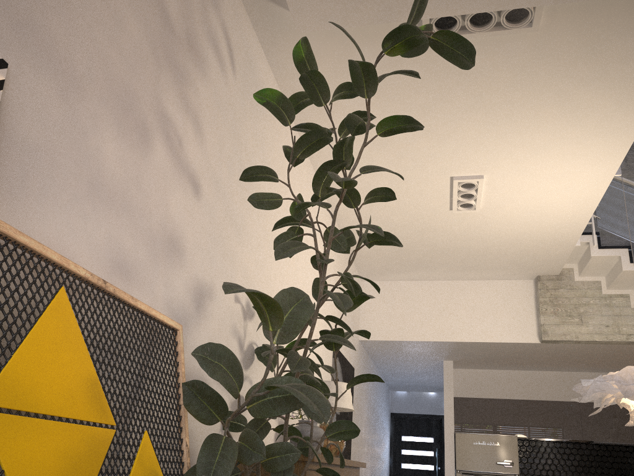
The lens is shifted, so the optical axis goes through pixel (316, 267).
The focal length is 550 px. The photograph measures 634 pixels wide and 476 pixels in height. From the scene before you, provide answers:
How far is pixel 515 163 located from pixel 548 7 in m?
1.64

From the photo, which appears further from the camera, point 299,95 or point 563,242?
point 563,242

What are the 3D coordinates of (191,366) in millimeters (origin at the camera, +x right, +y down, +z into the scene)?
(-555, 433, 2415)

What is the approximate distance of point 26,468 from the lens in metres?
1.21

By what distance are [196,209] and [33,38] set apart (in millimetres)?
1076

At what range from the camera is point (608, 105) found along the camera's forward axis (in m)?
3.73

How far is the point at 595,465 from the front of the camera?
778cm

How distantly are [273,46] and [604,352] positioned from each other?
586cm

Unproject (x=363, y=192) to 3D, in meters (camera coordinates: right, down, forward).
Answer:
(0.43, -0.71, 5.12)

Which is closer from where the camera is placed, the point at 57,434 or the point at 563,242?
the point at 57,434

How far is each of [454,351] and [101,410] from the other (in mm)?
6517

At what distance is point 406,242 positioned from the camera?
6162 millimetres

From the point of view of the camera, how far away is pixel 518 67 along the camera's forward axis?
345 centimetres

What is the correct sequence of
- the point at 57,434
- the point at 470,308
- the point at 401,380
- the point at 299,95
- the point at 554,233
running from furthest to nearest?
the point at 401,380
the point at 470,308
the point at 554,233
the point at 299,95
the point at 57,434

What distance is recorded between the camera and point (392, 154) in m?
4.48

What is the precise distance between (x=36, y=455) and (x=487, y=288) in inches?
257

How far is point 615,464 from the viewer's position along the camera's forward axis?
7.73 meters

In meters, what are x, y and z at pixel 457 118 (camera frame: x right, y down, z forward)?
(1.02, -1.09, 3.97)

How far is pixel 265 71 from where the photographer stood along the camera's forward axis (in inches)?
138

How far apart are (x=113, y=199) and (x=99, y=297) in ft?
1.23

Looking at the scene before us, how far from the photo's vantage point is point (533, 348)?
703 centimetres

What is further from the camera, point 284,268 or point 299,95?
point 284,268

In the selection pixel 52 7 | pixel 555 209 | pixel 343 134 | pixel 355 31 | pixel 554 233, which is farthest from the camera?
pixel 554 233
